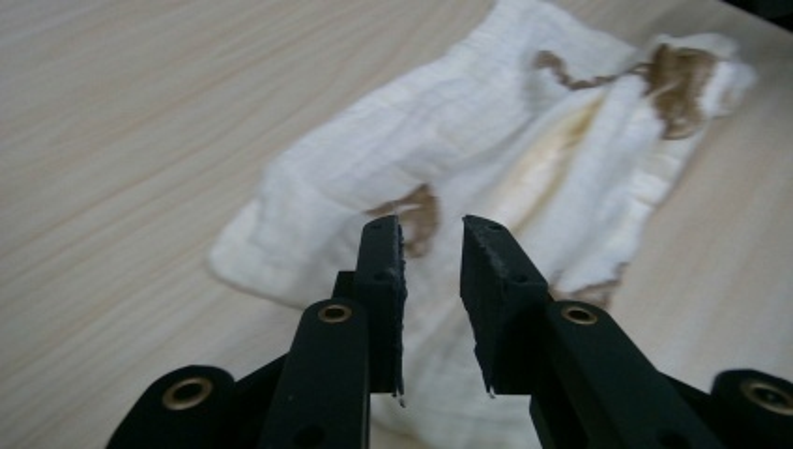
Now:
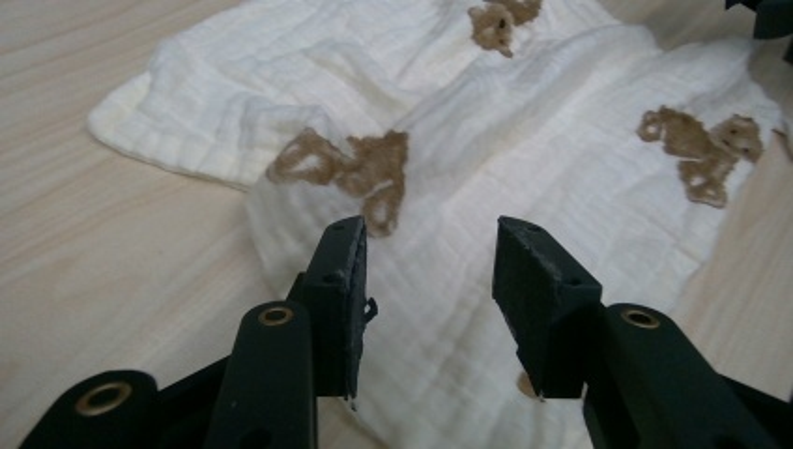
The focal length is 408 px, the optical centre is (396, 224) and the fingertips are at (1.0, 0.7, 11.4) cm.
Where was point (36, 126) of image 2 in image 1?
[162, 265]
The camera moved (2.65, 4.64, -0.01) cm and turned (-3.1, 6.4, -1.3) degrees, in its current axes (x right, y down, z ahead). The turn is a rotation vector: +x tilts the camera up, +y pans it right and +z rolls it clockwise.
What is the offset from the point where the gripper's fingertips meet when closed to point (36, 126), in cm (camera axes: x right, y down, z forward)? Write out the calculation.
Same point in image 1: (162, 265)
Lens distortion: small
Corrected for the turn = (162, 265) rotated by (3.1, -6.4, 1.3) degrees = (97, 239)
Shift in y = 239 - 126 = 113 px
Pixels from centre = 239 - 224 = 15 px
Depth = (focal length * move down - pixels from centre * move ahead) / shift = (408 * 4.64 - 15 * (-0.01)) / 113 = (1893.12 - (-0.15)) / 113 = 1893.27 / 113 = 16.8 cm
Right of the camera: about -15.0 cm
Down from the camera: about -4.1 cm
Offset = (right, down, depth) - fingertips = (-15.0, -4.1, 16.8) - (1.0, 0.7, 11.4) = (-16.0, -4.8, 5.4) cm
If I closed now, would that point be between the fingertips? no
